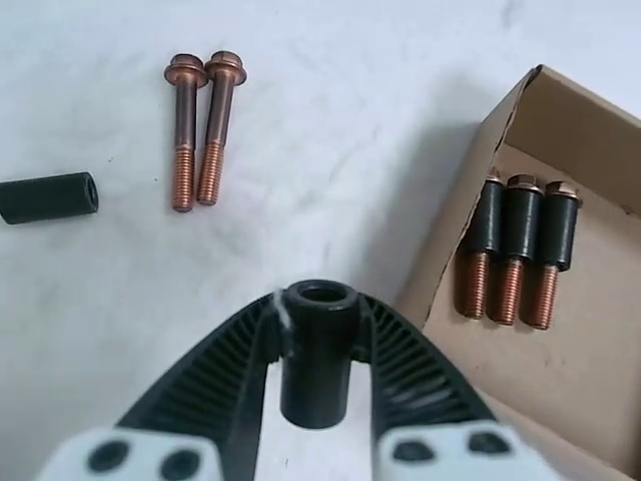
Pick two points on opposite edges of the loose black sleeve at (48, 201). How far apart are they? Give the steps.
Physical span ≈ 1.8 cm
Edge pixels: (45, 177), (51, 219)
Span in the image = √((51 - 45)² + (219 - 177)²) = 42 px
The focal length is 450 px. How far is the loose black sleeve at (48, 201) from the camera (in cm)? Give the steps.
Depth = focal length · physical span / span in the image = 450 · 1.8 / 42 = 19.3 cm
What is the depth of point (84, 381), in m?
0.186
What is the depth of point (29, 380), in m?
0.182
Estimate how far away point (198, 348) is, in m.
0.105
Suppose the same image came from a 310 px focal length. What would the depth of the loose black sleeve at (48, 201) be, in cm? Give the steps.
Depth = focal length · physical span / span in the image = 310 · 1.8 / 42 = 13.3 cm
